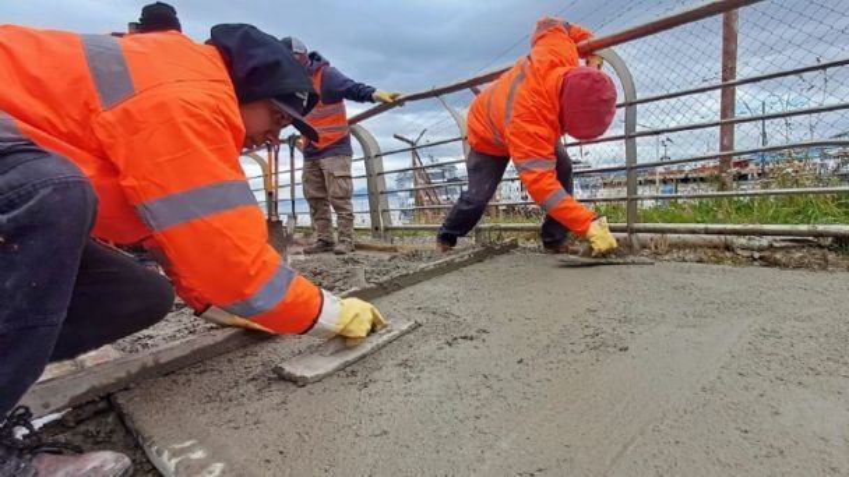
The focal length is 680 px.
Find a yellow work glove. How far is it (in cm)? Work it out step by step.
Location: (358, 320)
Edge pixels: (335, 334), (376, 308)
Size in pixels = sqrt((376 - 335)**2 + (334 - 308)**2) = 49 px
Actual size ~ 12.2 cm
Distance from the camera = focal length * actual size / size in pixels = 680 * 12.2 / 49 = 169.3 cm
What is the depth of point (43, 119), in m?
1.29
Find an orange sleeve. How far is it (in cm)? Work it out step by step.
Location: (204, 204)
Edge pixels: (137, 95), (282, 332)
Size in pixels = sqrt((282 - 137)**2 + (332 - 95)**2) = 278 px
Actual size ~ 54.2 cm
Distance from the camera = focal length * actual size / size in pixels = 680 * 54.2 / 278 = 132.6 cm
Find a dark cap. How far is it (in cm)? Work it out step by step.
Location: (266, 71)
Edge pixels: (215, 25), (317, 133)
Size in pixels = sqrt((317 - 215)**2 + (133 - 25)**2) = 149 px
Actual size ~ 32.6 cm
Distance from the camera = focal length * actual size / size in pixels = 680 * 32.6 / 149 = 148.8 cm
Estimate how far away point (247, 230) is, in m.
1.37
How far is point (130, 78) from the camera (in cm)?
128.8
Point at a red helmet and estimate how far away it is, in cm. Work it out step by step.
Location: (587, 103)
Edge pixels: (582, 140), (589, 67)
Size in pixels = sqrt((589 - 582)**2 + (140 - 67)**2) = 73 px
Actual size ~ 28.2 cm
Distance from the camera = focal length * actual size / size in pixels = 680 * 28.2 / 73 = 262.7 cm
